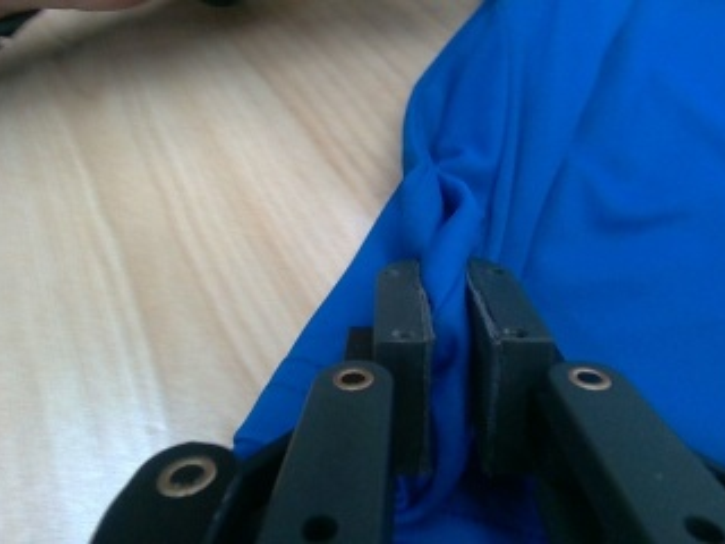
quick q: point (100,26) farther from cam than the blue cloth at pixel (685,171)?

yes

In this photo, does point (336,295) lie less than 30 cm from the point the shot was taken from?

yes

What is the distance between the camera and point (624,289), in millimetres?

101

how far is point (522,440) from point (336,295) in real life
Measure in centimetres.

5.1

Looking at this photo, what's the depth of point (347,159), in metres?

0.157

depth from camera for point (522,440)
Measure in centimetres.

7.6

